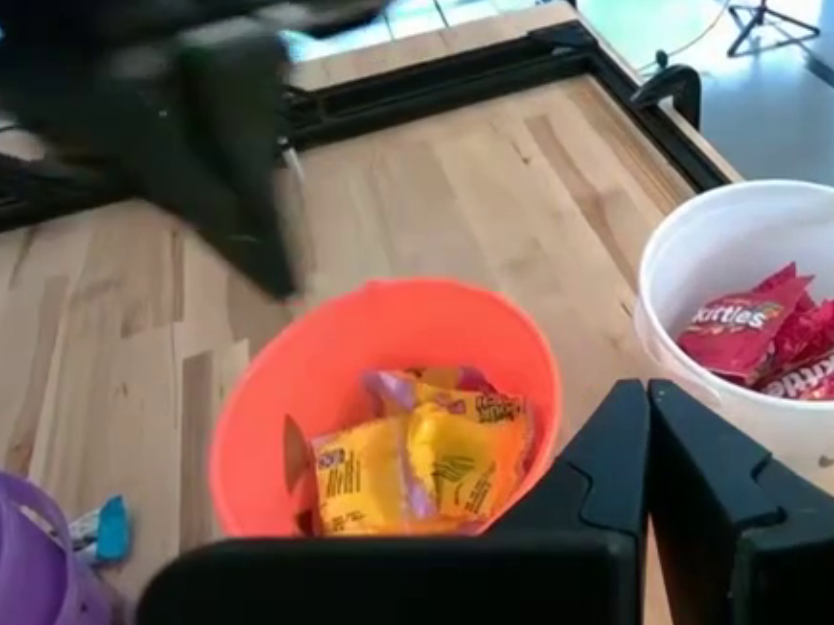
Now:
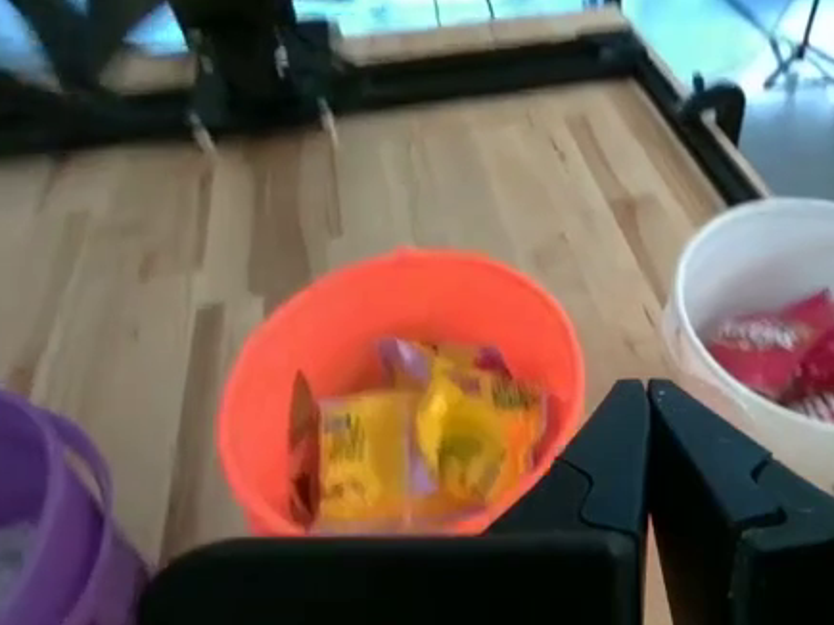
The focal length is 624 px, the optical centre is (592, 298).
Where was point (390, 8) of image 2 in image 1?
hidden
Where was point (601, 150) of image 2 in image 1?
[563, 149]
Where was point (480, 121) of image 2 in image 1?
[441, 135]
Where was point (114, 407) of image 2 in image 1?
[115, 467]
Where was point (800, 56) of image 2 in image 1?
[760, 20]
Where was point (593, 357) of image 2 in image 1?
[571, 361]
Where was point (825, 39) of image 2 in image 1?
[783, 0]
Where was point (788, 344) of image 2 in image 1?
[759, 323]
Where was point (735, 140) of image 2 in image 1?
[695, 122]
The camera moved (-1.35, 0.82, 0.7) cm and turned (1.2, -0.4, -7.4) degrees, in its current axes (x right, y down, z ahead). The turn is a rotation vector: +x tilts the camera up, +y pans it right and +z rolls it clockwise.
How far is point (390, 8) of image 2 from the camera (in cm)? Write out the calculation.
In image 1: hidden, so can't triangulate
Estimated depth ≈ 273.6 cm
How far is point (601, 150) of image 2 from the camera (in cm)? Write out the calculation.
In image 1: (563, 149)
Lens distortion: small
Without the rotation = (563, 149) rotated by (-1.2, 0.4, 7.4) degrees = (586, 161)
Shift in x = 586 − 601 = -15 px
Pixels from centre = 586 − 592 = -6 px
Depth = (focal length × move right − pixels from centre × move ahead) / shift = (624 × (-1.35) − (-6) × 0.7) / (-15) = (-842.4 − (-4.2)) / (-15) = -838.2 / (-15) = 55.9 cm
